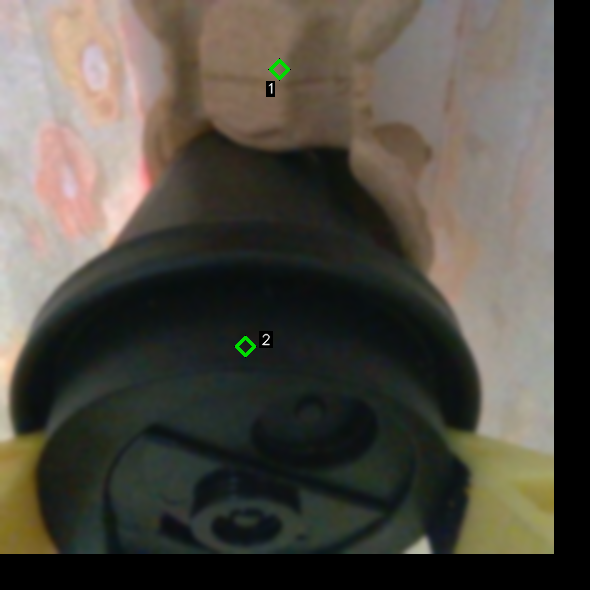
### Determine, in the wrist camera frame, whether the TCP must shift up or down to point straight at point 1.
up

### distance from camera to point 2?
about 2.5 inches

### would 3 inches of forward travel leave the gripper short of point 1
no

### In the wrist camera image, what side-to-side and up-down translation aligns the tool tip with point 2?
left: 0.0 inches, up: 1.4 inches

